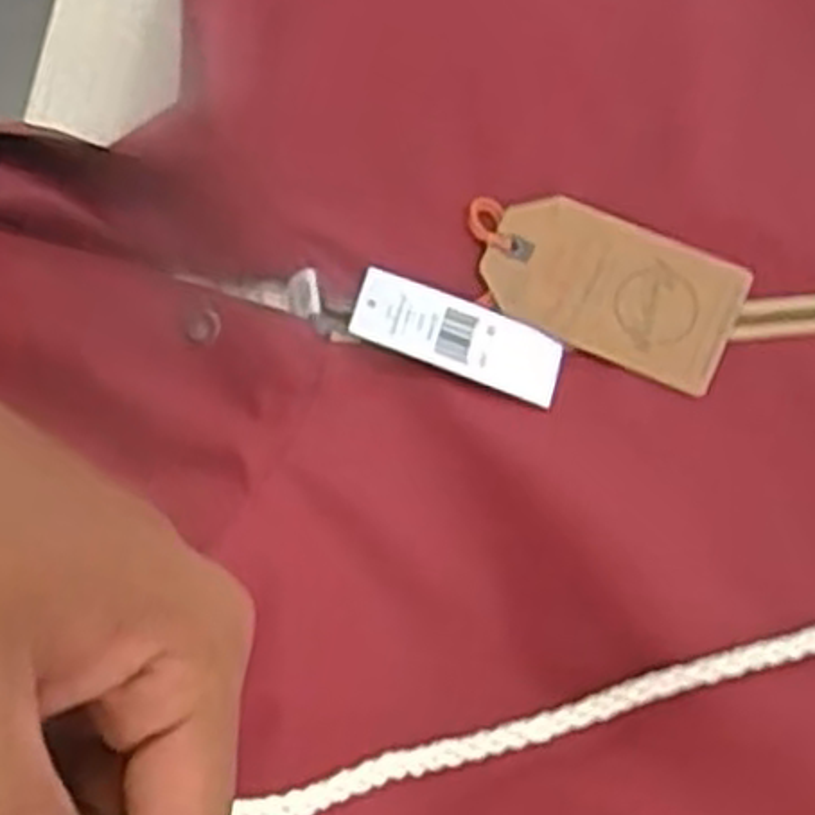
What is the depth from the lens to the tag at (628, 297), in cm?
48.3
